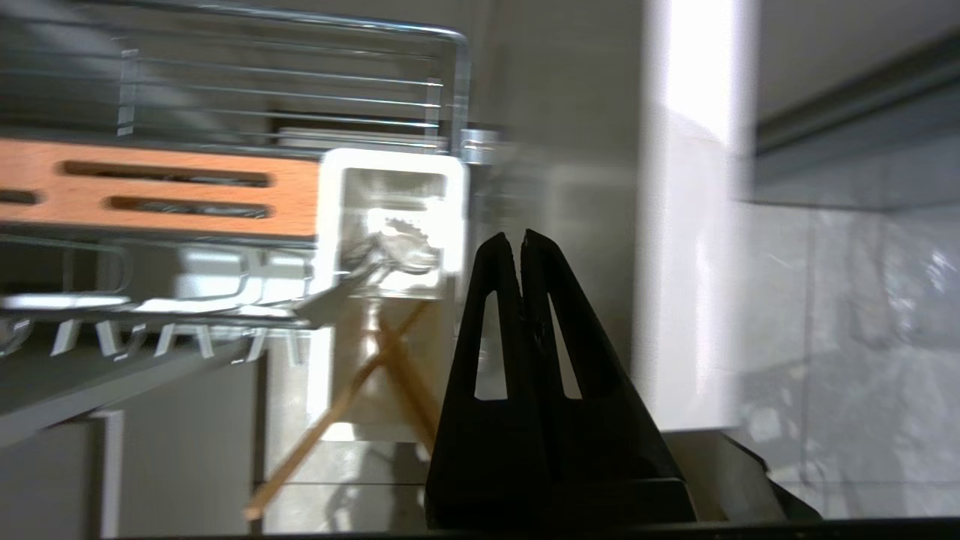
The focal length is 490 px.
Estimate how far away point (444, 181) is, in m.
0.299
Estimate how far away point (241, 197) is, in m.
0.290
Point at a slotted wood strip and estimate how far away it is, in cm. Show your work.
Pixel: (75, 196)
Edge pixels: (154, 229), (160, 151)
Size in pixels = sqrt((160 - 154)^2 + (229 - 151)^2) = 78 px
Actual size ≈ 4.7 cm
Depth = focal length * actual size / size in pixels = 490 * 4.7 / 78 = 29.5 cm
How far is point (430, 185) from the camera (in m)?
0.302
